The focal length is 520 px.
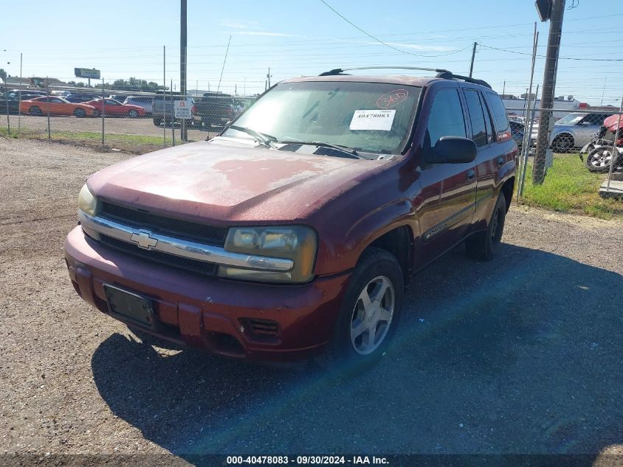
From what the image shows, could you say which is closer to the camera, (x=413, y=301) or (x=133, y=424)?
(x=133, y=424)

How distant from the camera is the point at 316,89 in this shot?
4207 mm

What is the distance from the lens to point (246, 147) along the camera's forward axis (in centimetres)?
382

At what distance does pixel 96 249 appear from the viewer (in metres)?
3.04

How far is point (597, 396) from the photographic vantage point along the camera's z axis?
311 centimetres

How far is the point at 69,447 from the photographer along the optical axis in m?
2.48

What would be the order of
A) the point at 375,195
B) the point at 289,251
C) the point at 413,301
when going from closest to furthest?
the point at 289,251 → the point at 375,195 → the point at 413,301

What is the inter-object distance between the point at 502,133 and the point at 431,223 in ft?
7.92

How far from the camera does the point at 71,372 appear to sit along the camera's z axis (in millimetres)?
3095

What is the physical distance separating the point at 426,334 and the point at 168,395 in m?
1.89

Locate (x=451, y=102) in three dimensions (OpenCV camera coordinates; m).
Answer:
(1.16, -1.09, 4.31)

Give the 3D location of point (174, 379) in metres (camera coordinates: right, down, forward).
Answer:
(-0.81, 0.86, 3.06)

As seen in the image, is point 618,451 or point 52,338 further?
point 52,338

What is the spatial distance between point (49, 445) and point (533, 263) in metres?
4.95

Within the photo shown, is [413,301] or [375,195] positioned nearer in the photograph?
[375,195]

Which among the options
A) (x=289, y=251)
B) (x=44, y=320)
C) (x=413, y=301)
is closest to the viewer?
(x=289, y=251)

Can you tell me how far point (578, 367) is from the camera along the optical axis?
3456 millimetres

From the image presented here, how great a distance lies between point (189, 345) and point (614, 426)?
2.33 m

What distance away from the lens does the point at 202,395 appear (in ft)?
9.60

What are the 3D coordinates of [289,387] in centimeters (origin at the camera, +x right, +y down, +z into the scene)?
(-13, 92, 308)

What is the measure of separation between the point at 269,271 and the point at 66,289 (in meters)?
2.54

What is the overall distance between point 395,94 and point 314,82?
78 cm

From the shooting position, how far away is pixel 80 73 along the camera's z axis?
59.5 meters
